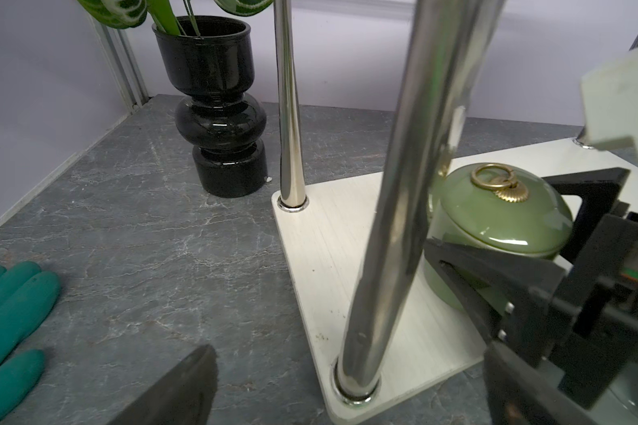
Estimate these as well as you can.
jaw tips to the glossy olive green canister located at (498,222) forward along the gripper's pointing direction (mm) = 68
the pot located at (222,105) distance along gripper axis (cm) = 25.2
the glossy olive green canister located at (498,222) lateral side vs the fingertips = right
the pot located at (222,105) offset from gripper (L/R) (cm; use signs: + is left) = +13.4
